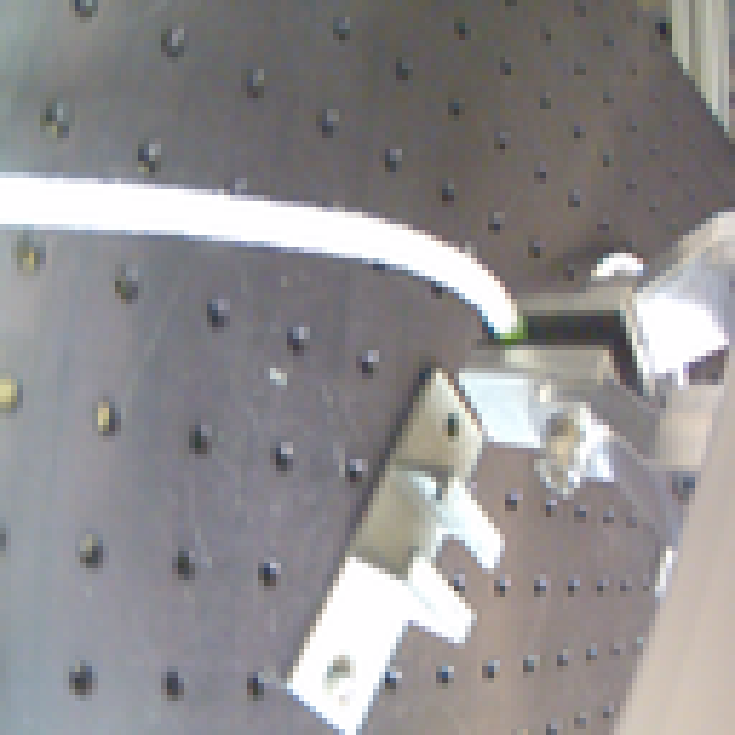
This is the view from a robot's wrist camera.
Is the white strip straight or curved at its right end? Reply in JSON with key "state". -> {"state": "curved"}
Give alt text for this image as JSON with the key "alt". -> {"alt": "White cable-like strip and shiny metal brackets on a perforated dark metal surface"}
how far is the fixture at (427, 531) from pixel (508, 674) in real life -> About 6.9 cm.
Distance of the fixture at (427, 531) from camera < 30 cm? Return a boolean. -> True
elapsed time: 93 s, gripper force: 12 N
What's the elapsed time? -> The elapsed time is 93 s.
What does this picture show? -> A thick white cable-like strip runs across a dark metal surface full of holes to a metal fixture, beside a bent metal bracket.
